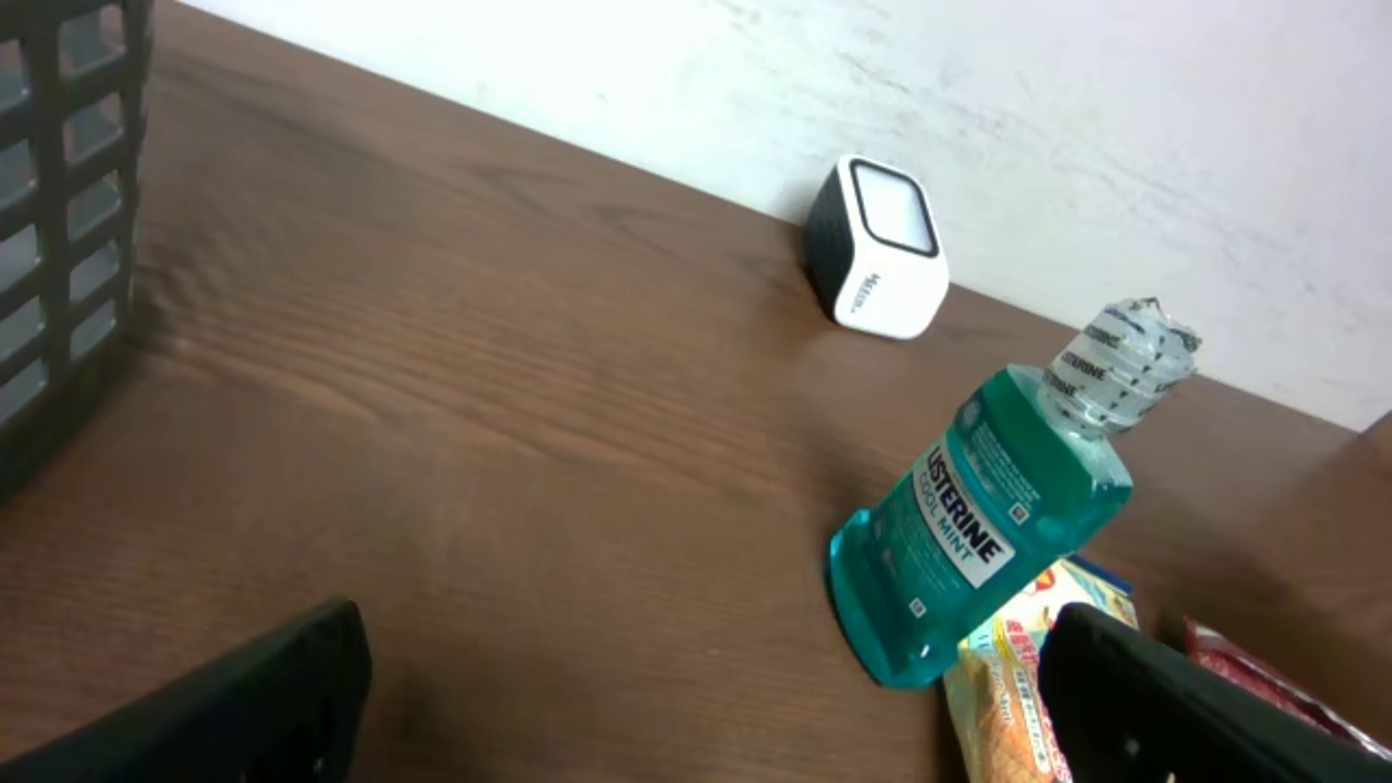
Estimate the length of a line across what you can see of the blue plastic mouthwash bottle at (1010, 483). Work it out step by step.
True size ≈ 6.3 cm
Edge pixels: (950, 423), (1076, 549)
Size in the image = √((1076 − 950)² + (549 − 423)²) = 178 px
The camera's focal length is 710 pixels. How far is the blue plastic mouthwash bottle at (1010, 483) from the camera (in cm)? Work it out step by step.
Depth = focal length × true size / size in the image = 710 × 6.3 / 178 = 25.1 cm
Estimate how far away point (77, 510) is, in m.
0.22
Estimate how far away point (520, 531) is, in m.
0.29
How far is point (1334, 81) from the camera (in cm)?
59.0
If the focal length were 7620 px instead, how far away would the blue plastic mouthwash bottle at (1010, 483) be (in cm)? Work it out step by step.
Depth = focal length × true size / size in the image = 7620 × 6.3 / 178 = 269.7 cm
